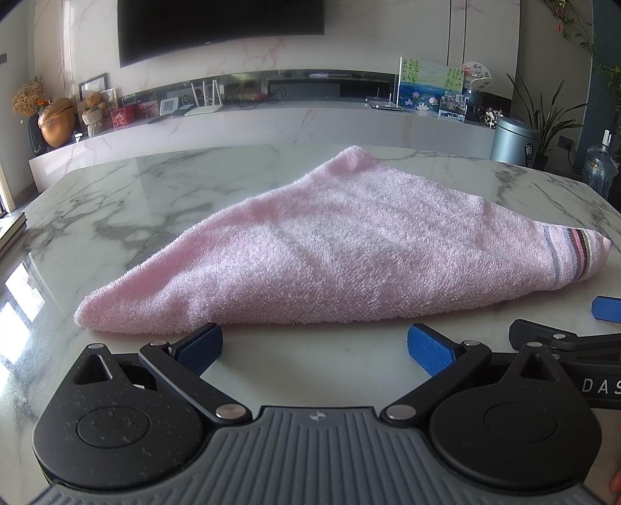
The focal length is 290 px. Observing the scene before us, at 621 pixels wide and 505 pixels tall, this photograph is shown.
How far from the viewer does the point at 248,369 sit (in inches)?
5.46

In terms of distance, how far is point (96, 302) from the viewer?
13.8 cm

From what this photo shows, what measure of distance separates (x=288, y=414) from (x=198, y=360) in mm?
70

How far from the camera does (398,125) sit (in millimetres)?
1284

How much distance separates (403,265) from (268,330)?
0.09m

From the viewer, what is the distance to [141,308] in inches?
5.69

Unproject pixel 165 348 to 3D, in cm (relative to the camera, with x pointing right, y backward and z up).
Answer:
(-5.7, -9.6, -3.4)

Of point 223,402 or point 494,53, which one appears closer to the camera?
point 223,402

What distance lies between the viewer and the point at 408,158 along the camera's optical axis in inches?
15.50

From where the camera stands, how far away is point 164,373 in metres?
0.07

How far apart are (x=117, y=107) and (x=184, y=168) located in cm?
174.1

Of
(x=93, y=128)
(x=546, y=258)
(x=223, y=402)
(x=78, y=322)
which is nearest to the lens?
(x=223, y=402)

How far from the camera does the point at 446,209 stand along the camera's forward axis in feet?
0.75

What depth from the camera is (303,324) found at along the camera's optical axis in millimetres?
162

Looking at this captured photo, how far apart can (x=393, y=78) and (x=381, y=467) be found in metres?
1.74

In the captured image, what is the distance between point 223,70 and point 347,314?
5.475 ft

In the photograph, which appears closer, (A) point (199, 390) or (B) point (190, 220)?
(A) point (199, 390)

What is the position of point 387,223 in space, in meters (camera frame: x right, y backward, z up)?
(0.053, -0.209, 0.026)

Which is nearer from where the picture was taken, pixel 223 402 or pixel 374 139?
pixel 223 402

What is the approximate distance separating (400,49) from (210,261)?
1.63 metres

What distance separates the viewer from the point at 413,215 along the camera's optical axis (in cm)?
22.0

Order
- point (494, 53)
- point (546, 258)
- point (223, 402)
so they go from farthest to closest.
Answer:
point (494, 53) > point (546, 258) > point (223, 402)

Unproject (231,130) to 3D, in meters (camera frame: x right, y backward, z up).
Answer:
(-0.425, -1.315, 0.640)
